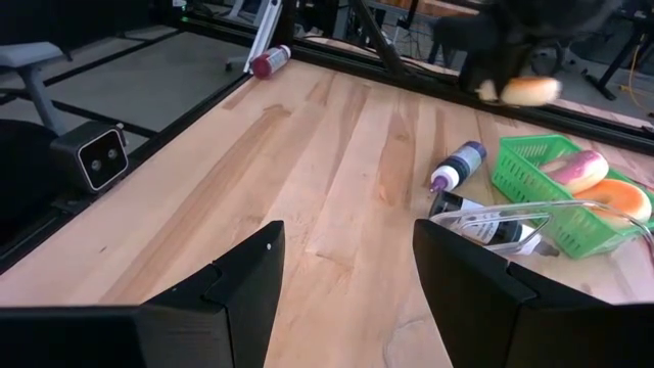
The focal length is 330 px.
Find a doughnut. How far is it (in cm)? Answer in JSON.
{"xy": [577, 170], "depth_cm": 33.6}
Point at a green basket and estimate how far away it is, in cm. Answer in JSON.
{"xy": [582, 234], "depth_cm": 30.2}
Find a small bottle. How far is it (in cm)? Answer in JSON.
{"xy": [271, 60], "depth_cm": 53.0}
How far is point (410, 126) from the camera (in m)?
0.498
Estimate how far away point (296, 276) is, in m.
0.269
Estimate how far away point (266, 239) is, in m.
0.089
